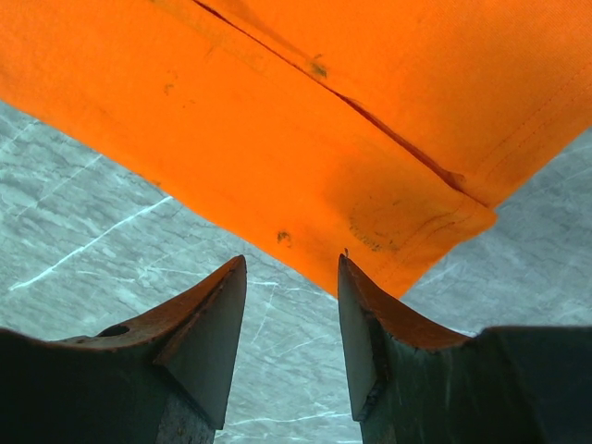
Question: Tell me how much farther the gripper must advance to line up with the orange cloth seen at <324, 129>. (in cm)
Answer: ~6.4 centimetres

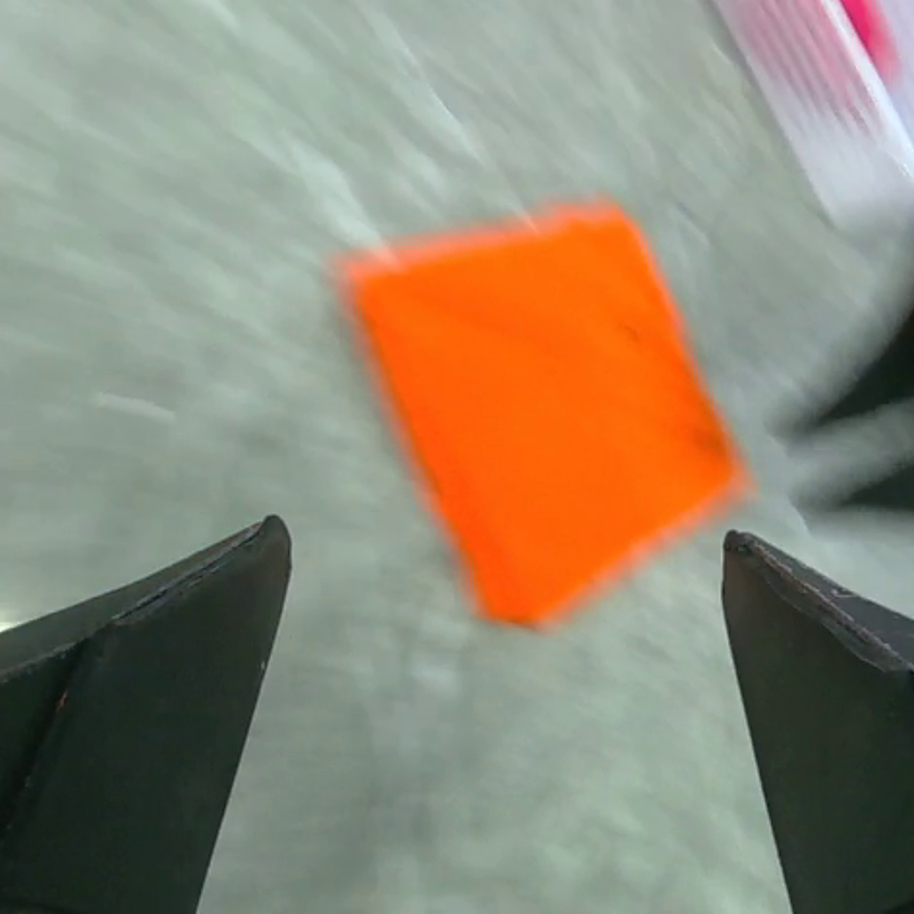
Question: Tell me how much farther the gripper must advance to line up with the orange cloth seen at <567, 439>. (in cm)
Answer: ~18.7 centimetres

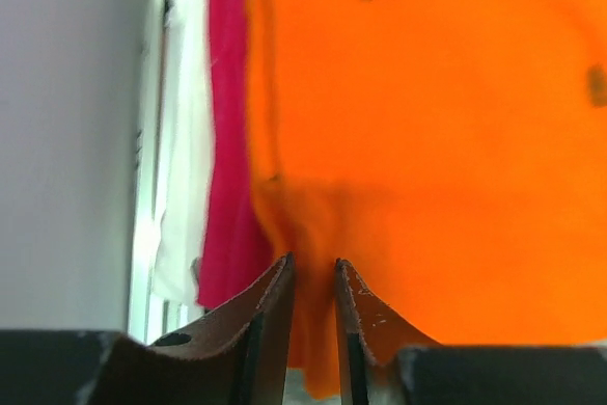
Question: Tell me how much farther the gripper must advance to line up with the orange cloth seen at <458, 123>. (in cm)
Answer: ~6.2 centimetres

